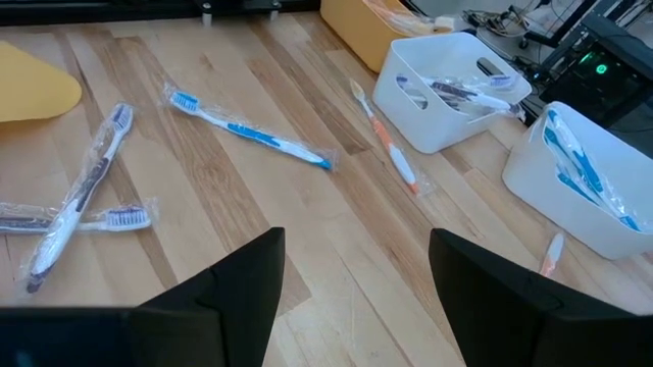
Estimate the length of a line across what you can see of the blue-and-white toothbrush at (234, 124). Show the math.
True size ≈ 18.2 cm
Edge pixels: (171, 96), (329, 168)
Apparent size = √((329 − 171)² + (168 − 96)²) = 174 px
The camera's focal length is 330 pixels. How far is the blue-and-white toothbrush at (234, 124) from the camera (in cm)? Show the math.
Distance = focal length × true size ÷ apparent size = 330 × 18.2 ÷ 174 = 34.5 cm
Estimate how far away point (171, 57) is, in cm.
39.8
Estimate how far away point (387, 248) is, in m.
0.34
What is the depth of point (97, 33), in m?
0.38
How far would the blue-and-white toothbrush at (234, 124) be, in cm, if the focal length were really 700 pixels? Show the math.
Distance = focal length × true size ÷ apparent size = 700 × 18.2 ÷ 174 = 73.2 cm
